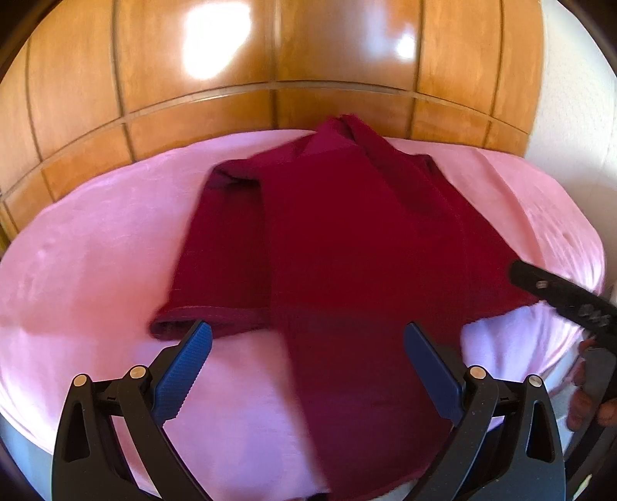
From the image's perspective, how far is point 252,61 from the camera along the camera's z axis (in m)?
0.40

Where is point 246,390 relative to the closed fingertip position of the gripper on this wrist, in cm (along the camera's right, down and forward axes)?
(-4.4, 6.1, 1.5)

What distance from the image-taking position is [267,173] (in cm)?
31.0

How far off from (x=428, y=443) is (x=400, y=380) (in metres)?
0.06

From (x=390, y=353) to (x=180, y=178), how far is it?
41.4 centimetres

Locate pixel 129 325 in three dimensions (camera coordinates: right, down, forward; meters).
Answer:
(-0.171, 0.065, 0.172)

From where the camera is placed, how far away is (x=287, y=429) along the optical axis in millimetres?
128

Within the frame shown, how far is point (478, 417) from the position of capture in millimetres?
41

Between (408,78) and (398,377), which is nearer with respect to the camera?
(398,377)

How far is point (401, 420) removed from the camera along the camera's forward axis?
0.409 feet

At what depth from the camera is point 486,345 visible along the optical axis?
0.17 m

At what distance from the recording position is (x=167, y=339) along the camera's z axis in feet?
0.55

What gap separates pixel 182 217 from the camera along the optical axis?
288 millimetres

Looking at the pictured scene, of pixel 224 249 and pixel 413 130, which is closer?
pixel 224 249

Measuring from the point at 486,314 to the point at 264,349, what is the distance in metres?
0.21

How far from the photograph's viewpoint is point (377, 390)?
5.56 inches

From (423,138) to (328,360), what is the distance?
0.73 m

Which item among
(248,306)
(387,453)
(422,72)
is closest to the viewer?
(387,453)

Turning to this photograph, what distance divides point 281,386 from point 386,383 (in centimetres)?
7.4

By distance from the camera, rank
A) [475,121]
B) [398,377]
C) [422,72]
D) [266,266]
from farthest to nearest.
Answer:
1. [475,121]
2. [422,72]
3. [266,266]
4. [398,377]

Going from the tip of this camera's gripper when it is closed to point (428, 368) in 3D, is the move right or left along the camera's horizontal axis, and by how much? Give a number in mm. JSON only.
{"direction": "right", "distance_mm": 47}

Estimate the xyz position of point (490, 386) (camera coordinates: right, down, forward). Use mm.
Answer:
(58, 42, 51)

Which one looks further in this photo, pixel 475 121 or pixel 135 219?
pixel 475 121

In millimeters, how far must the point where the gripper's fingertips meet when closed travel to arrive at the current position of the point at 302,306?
58

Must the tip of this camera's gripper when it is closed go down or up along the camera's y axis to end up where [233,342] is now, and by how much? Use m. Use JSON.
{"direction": "down", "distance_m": 0.033}

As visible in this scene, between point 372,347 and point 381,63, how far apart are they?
642 millimetres

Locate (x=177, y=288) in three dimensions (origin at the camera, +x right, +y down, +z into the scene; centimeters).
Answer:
(-12.3, 2.9, 19.7)
